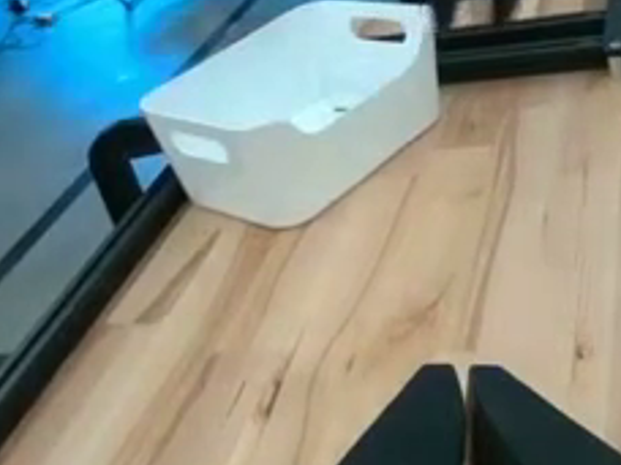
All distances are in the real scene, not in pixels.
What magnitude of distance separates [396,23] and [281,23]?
0.299 feet

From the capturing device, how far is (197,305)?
55.0cm

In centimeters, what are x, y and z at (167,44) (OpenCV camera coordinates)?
(-58.5, -78.0, 374.3)

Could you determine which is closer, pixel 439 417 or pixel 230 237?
pixel 439 417

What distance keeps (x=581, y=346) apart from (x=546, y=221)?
118 millimetres

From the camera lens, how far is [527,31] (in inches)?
28.72

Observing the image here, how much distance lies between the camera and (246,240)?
0.602 metres

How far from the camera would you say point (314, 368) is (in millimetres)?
471

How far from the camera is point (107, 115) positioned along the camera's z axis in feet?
10.630

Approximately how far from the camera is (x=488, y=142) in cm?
62.7

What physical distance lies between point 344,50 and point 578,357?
0.374 m

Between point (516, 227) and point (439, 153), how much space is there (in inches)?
4.64

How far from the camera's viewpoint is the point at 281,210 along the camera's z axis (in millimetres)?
591

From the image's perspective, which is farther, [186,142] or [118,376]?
[186,142]

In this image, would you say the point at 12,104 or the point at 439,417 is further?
the point at 12,104

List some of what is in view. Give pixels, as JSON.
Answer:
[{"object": "white bin", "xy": [298, 104]}]

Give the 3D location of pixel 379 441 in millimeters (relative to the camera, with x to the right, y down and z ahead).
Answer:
(7, 19, 81)

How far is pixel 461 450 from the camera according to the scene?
0.266 ft
